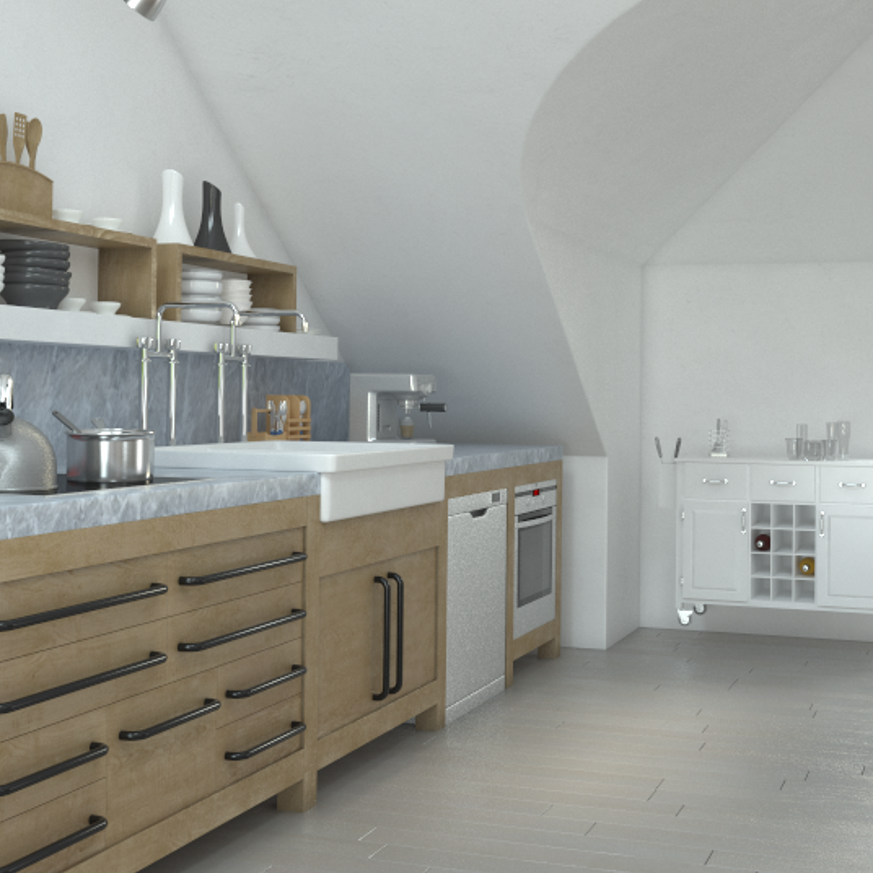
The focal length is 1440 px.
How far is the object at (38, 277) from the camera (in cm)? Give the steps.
Opposite edges: (4, 275), (71, 279)
Real size ≈ 19.6 cm
Apparent size = sqrt((71 - 4)^2 + (279 - 275)^2) = 67 px
Depth = focal length * real size / apparent size = 1440 * 19.6 / 67 = 421.3 cm
